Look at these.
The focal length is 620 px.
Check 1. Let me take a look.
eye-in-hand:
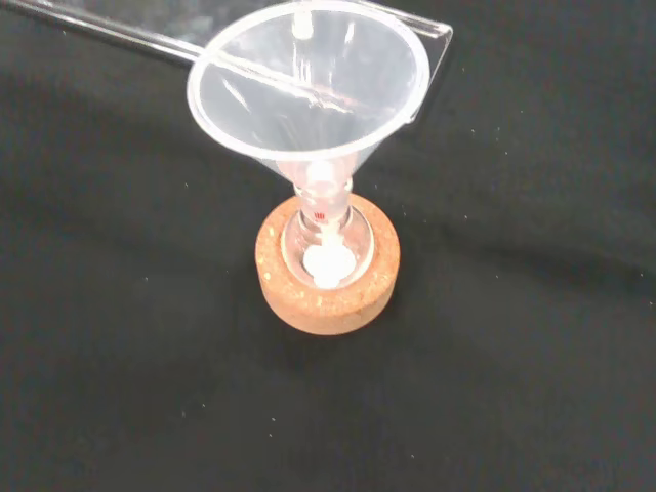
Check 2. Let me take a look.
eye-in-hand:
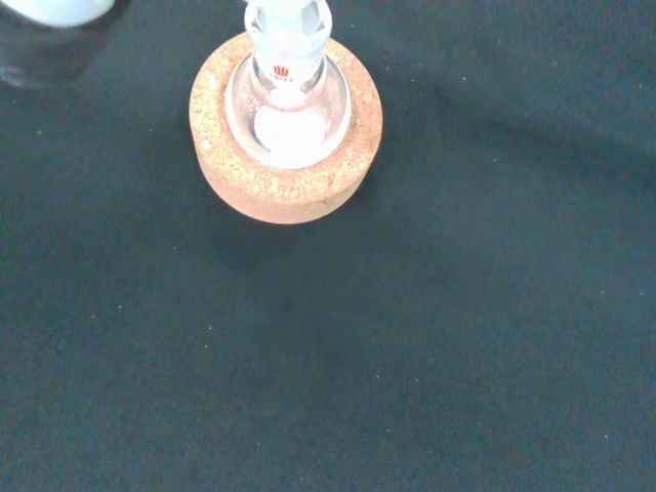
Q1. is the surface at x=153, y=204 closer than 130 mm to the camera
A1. No

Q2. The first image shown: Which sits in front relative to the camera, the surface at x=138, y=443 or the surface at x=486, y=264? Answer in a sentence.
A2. Between the surface at x=138, y=443 and the surface at x=486, y=264, the one more in the foreground is the surface at x=138, y=443.

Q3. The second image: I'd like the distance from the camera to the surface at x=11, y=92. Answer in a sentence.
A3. The scene depth at the surface at x=11, y=92 is 271 mm.

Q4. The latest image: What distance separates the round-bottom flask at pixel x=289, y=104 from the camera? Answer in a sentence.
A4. Judging by eye, the round-bottom flask at pixel x=289, y=104 is 227 mm from the camera.

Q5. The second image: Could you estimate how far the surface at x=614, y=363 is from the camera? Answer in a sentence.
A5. Judging by eye, the surface at x=614, y=363 is 279 mm from the camera.

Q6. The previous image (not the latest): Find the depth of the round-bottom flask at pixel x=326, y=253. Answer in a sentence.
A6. The distance from the camera to the round-bottom flask at pixel x=326, y=253 is 322 mm.

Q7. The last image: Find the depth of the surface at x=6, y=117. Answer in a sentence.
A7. The surface at x=6, y=117 has a depth from the camera of 268 mm.

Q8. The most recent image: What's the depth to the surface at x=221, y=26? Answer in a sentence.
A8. The estimated depth of the surface at x=221, y=26 from the camera is 292 mm.

